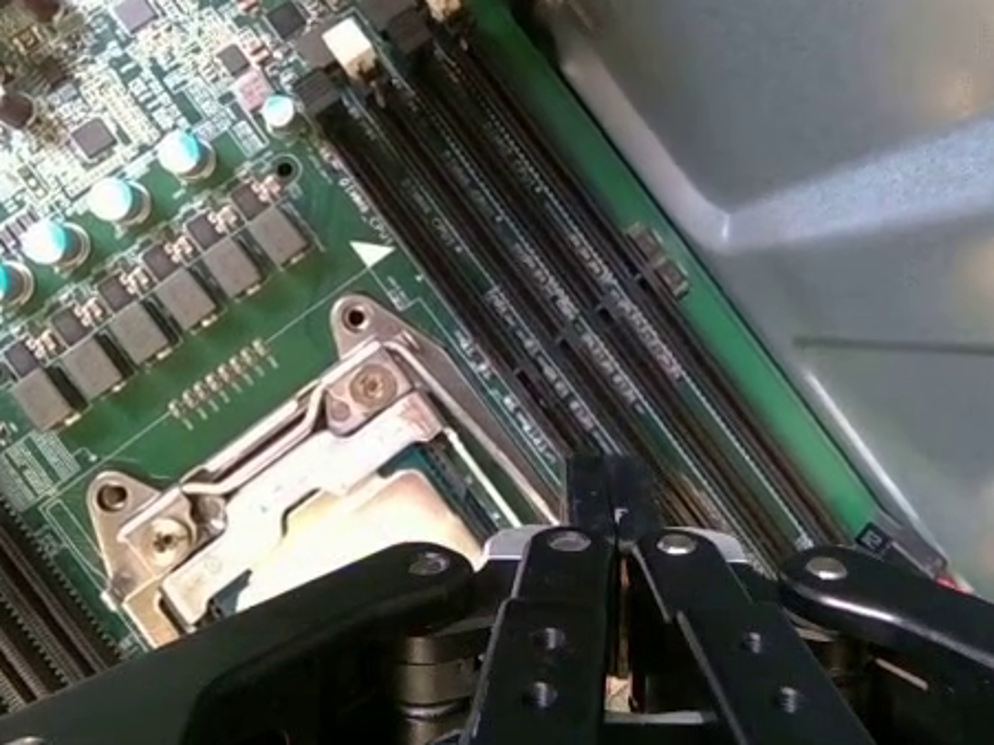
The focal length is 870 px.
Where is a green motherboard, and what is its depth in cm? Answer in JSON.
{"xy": [450, 190], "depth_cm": 17.3}
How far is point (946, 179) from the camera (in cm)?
9.9
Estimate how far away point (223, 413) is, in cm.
16.6
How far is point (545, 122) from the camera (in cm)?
17.9
